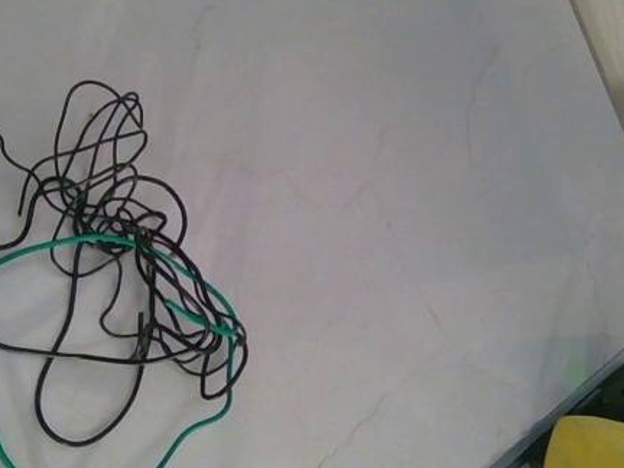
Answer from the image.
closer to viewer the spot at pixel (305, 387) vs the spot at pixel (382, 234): spot at pixel (305, 387)
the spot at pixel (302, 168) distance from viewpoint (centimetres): 39.9
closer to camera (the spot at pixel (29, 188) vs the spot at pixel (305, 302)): spot at pixel (29, 188)
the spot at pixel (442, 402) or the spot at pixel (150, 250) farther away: spot at pixel (442, 402)
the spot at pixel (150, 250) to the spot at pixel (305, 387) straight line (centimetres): 13.1
